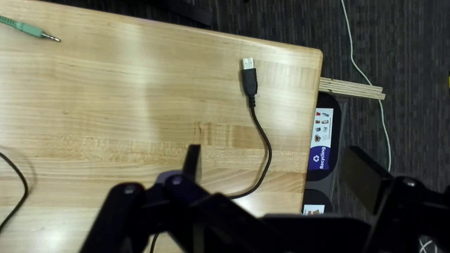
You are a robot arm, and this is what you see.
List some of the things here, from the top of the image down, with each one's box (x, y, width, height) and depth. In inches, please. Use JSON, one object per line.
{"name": "green audio jack", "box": [0, 15, 60, 27], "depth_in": 9.8}
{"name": "black USB cable", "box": [149, 58, 123, 195], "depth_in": 11.5}

